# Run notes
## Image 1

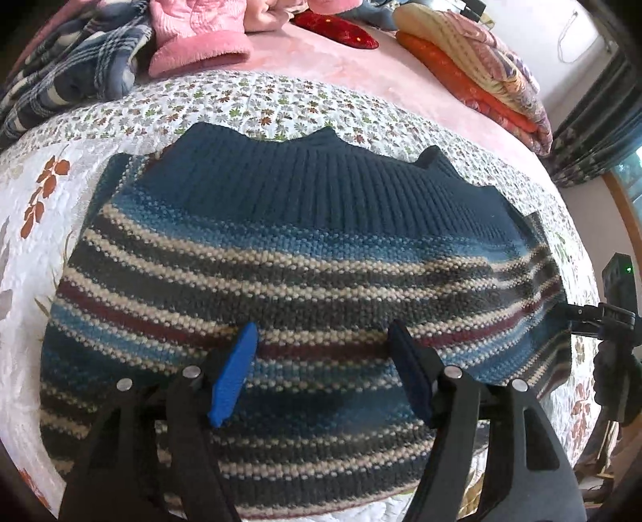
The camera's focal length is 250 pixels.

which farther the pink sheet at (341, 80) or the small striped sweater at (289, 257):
the pink sheet
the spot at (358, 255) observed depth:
14.4 centimetres
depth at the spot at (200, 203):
13.9 centimetres
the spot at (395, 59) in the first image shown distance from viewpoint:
49.2 centimetres
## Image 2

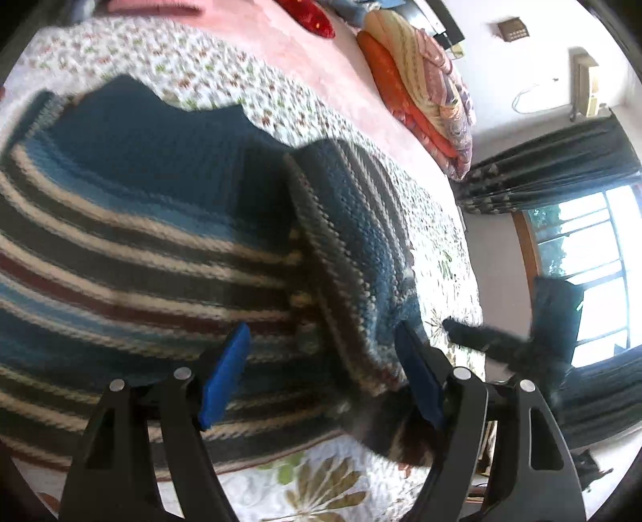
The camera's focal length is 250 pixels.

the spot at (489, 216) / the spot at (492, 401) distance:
273.1 centimetres
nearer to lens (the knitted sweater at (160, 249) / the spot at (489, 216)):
the knitted sweater at (160, 249)
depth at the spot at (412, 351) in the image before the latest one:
9.2 centimetres
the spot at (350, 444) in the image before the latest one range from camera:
9.9 centimetres
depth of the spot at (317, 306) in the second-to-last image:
12.7 centimetres
